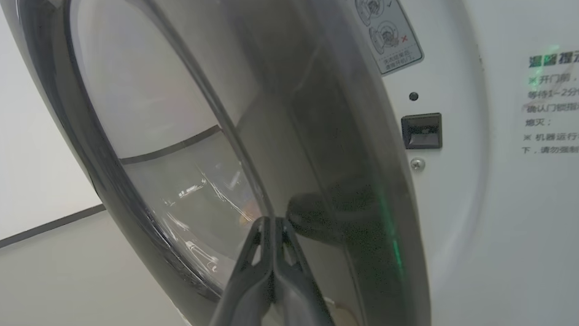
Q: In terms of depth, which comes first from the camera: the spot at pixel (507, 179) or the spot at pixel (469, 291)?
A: the spot at pixel (507, 179)
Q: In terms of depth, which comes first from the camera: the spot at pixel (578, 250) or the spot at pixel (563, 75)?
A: the spot at pixel (563, 75)
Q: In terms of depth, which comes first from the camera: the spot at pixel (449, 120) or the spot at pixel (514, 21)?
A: the spot at pixel (514, 21)
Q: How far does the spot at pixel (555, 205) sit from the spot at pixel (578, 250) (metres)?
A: 0.024 meters
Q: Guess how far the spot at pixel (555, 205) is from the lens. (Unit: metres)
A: 0.131 meters
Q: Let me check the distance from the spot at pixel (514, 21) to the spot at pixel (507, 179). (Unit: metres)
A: 0.064 meters
